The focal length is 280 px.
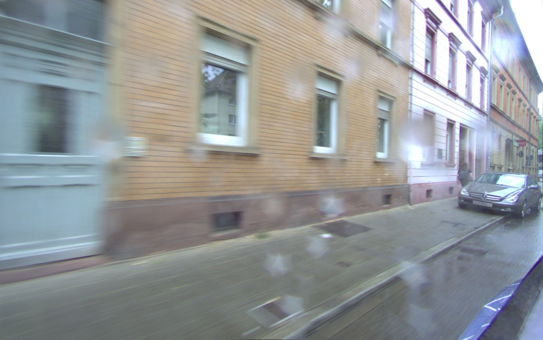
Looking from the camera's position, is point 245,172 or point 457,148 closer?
point 245,172

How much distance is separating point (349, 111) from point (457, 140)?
9.13 metres

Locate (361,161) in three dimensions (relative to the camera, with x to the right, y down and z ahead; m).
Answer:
(2.56, -0.13, 7.73)

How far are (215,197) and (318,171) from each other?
9.05ft

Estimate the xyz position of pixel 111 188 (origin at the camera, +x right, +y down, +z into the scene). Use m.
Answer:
(-2.05, 0.27, 3.68)

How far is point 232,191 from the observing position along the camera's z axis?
16.2 ft

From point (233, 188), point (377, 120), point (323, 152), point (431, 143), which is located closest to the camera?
point (233, 188)

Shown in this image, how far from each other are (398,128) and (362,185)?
2.85m

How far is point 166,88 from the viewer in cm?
412

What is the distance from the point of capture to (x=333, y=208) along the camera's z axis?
7040 mm

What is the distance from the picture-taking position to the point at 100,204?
376 centimetres

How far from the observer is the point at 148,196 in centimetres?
398

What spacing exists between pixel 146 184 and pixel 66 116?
1.25m

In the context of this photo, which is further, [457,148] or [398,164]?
[457,148]

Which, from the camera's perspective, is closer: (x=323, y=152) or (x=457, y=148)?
(x=323, y=152)

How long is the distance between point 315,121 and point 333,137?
41.7 inches

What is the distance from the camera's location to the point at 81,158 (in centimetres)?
363

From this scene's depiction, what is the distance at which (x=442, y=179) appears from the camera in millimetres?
12107

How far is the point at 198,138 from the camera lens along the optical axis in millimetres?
4732

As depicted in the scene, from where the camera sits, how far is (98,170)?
3.75 meters

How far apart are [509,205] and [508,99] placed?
1834cm

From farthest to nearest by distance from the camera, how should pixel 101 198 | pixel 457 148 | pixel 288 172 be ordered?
pixel 457 148 > pixel 288 172 > pixel 101 198

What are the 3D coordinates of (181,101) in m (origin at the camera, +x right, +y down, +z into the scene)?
(-1.32, -0.96, 4.28)
